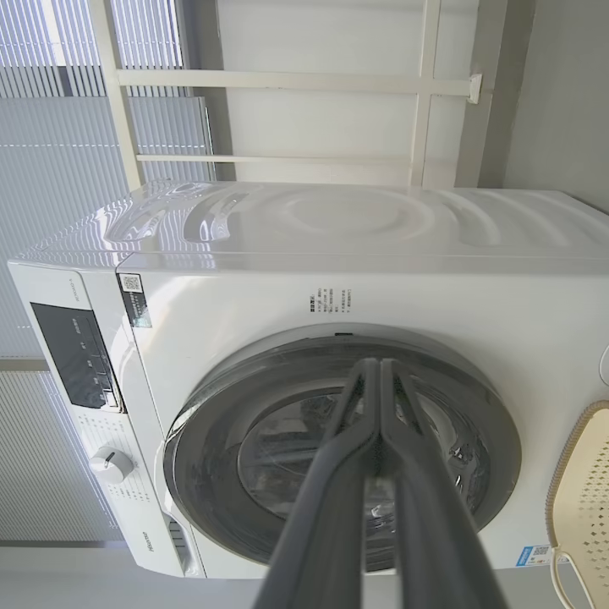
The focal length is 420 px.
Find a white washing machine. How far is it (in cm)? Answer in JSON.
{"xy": [215, 294], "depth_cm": 42.3}
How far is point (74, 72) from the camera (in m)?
1.09
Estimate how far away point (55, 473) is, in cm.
173.5
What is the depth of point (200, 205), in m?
0.57
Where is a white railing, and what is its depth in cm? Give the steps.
Pixel: (421, 85)
Endpoints: (107, 95), (479, 95)
Apparent size = 479 - 107 = 372 px
Real size ~ 90.9 cm
Depth = focal length * real size / apparent size = 420 * 90.9 / 372 = 102.6 cm
